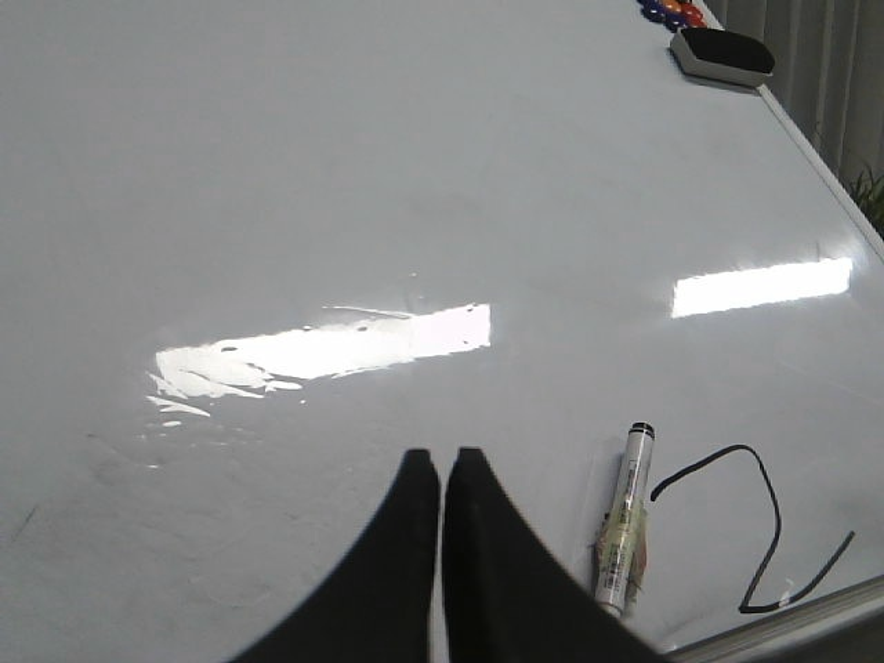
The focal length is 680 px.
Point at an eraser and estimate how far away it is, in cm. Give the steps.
Pixel: (723, 51)
Opposite edges: (669, 45), (774, 67)
Size in the image = √((774 − 669)² + (67 − 45)²) = 107 px
Actual size ≈ 12.1 cm
Distance = focal length × actual size / size in the image = 680 × 12.1 / 107 = 76.9 cm
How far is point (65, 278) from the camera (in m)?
0.36
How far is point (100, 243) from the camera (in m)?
0.38
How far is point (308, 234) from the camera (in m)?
0.43
